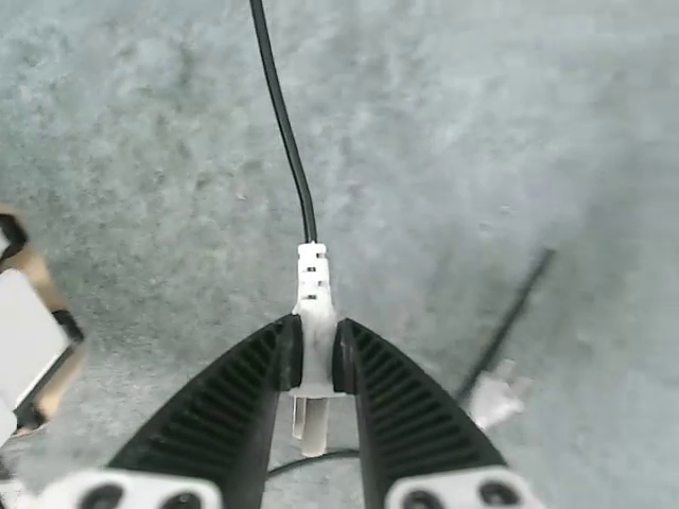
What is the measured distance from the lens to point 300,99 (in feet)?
0.65

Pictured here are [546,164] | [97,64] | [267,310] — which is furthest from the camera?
[267,310]

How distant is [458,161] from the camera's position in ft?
0.69

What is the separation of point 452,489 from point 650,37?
0.20m

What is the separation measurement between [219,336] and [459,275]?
0.413 ft

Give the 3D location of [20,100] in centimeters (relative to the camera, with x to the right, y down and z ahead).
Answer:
(-13.4, -6.3, 19.4)

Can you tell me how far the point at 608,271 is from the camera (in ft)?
0.79

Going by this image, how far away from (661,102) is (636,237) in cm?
6.3

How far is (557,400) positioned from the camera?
277mm

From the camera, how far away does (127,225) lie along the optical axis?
0.712 feet

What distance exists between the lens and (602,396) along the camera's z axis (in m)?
0.28

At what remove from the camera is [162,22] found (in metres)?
0.18

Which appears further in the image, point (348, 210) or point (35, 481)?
point (35, 481)

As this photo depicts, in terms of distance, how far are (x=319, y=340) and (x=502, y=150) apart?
13.2 cm

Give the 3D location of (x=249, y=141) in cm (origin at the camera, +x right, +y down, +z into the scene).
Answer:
(-4.3, -4.8, 20.4)

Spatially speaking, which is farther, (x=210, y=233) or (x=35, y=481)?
(x=35, y=481)

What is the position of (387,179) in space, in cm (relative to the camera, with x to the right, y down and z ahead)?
(1.7, -3.4, 21.4)

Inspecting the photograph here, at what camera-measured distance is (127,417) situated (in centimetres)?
26.4

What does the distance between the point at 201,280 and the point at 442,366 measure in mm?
136

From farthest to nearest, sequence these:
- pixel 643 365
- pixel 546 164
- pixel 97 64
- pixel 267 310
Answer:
pixel 643 365, pixel 267 310, pixel 546 164, pixel 97 64

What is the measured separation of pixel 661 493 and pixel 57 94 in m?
0.42

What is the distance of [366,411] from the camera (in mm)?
98
